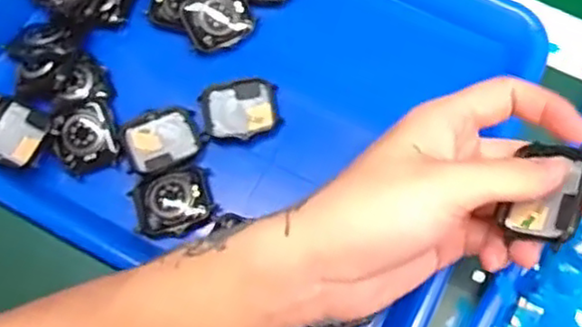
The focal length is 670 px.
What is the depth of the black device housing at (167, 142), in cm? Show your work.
Opposite edges: (124, 154), (198, 126)
Physical size ≈ 4.8 cm
Size in the image = √((198 − 124)² + (154 − 126)²) = 79 px
Distance from the camera = focal length × physical size / size in the image = 670 × 4.8 / 79 = 40.7 cm
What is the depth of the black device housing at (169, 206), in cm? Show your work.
Opposite edges: (136, 215), (211, 193)
Physical size ≈ 4.6 cm
Size in the image = √((211 − 136)² + (215 − 193)²) = 78 px
Distance from the camera = focal length × physical size / size in the image = 670 × 4.6 / 78 = 39.5 cm
